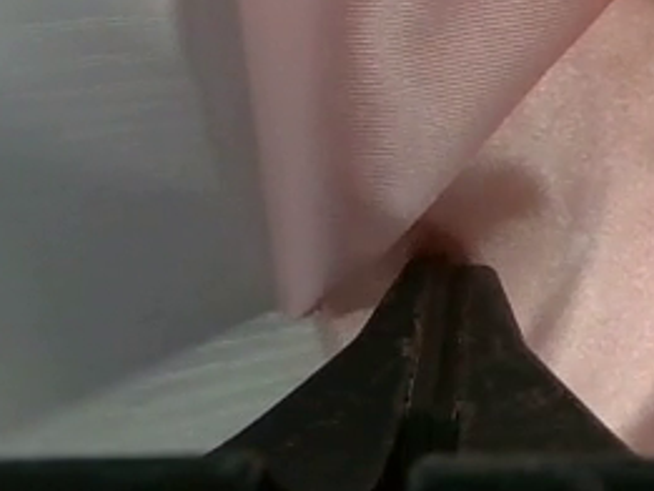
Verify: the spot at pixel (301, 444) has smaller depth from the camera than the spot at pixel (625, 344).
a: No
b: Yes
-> b
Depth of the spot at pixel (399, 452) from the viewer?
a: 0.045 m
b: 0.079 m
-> b
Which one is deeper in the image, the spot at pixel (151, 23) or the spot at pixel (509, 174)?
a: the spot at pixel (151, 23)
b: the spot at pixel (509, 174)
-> b
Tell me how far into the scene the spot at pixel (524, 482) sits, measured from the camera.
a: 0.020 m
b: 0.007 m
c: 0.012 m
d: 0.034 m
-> d
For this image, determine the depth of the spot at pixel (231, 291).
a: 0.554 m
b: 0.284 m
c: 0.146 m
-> c
